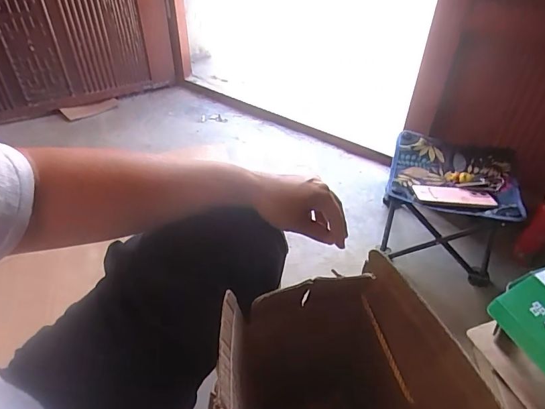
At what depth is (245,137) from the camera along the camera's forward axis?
1.392m

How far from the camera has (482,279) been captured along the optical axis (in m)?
0.922

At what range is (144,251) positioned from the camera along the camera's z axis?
416 mm

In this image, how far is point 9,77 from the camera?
1284 mm

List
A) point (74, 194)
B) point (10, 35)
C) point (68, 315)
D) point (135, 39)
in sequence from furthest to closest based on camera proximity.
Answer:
point (135, 39) > point (10, 35) > point (68, 315) > point (74, 194)

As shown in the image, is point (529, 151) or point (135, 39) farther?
point (135, 39)

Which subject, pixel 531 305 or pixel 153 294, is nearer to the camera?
pixel 153 294

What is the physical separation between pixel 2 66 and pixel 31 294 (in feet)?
2.632

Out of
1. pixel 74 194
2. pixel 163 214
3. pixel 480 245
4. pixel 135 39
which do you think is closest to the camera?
pixel 74 194

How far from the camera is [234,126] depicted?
1416 millimetres

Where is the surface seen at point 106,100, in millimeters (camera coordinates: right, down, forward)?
(-603, -379, 1433)

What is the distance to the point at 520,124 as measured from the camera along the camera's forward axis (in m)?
1.014

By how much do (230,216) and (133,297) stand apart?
14.5 cm

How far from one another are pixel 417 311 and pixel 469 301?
2.259 feet

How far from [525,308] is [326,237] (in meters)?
0.399

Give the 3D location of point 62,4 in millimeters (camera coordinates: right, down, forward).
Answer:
(-660, -627, 1235)

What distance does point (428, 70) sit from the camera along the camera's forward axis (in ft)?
3.464

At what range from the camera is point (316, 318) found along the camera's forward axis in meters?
0.460

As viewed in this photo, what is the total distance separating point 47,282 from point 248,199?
75.0 cm

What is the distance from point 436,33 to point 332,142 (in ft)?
1.414

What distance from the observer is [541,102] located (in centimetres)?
95.9

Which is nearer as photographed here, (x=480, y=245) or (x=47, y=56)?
(x=480, y=245)

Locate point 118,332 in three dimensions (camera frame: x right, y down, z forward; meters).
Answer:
(-0.171, 0.142, 0.436)
